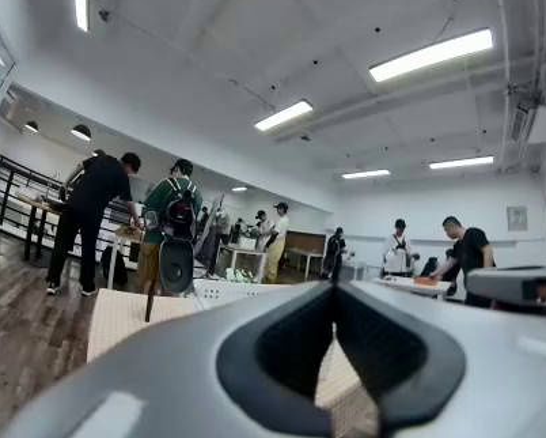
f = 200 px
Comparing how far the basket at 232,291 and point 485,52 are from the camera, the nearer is the basket at 232,291.
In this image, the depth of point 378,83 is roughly 2.27 metres.
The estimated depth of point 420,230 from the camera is 4.03 metres.
